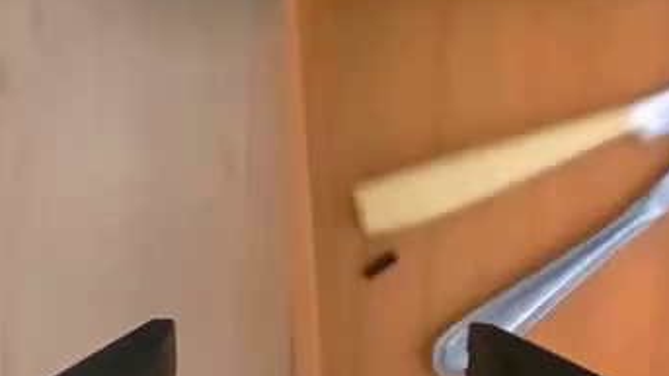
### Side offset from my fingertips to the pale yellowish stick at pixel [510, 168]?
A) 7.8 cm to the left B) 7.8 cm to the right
B

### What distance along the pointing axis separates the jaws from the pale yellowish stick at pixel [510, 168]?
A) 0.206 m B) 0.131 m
B

